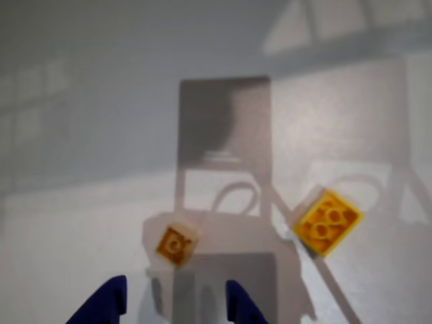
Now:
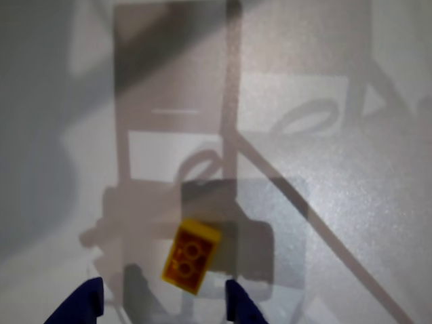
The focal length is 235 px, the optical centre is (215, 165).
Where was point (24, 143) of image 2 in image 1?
[159, 82]
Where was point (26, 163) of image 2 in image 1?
[152, 99]
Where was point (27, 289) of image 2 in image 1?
[91, 210]
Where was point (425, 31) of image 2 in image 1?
out of view
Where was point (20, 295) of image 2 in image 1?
[80, 214]
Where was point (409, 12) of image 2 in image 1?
out of view
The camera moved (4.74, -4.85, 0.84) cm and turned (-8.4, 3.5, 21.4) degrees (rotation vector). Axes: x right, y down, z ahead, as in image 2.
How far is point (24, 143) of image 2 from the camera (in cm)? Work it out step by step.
In image 1: (159, 82)
Lens distortion: small
Without the rotation = (159, 82) rotated by (8.4, -3.5, -21.4) degrees = (105, 71)
Shift in x = 105 − 24 = 81 px
Pixels from centre = 105 − 215 = -110 px
Depth = (focal length × move right − pixels from centre × move ahead) ÷ shift = (235 × 4.74 − (-110) × 0.84) ÷ 81 = (1113.9 − (-92.4)) ÷ 81 = 1206.3 ÷ 81 = 14.9 cm
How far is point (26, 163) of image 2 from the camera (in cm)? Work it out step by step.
In image 1: (152, 99)
Lens distortion: small
Without the rotation = (152, 99) rotated by (8.4, -3.5, -21.4) degrees = (105, 92)
Shift in x = 105 − 26 = 79 px
Pixels from centre = 105 − 215 = -110 px
Depth = (focal length × move right − pixels from centre × move ahead) ÷ shift = (235 × 4.74 − (-110) × 0.84) ÷ 79 = (1113.9 − (-92.4)) ÷ 79 = 1206.3 ÷ 79 = 15.3 cm
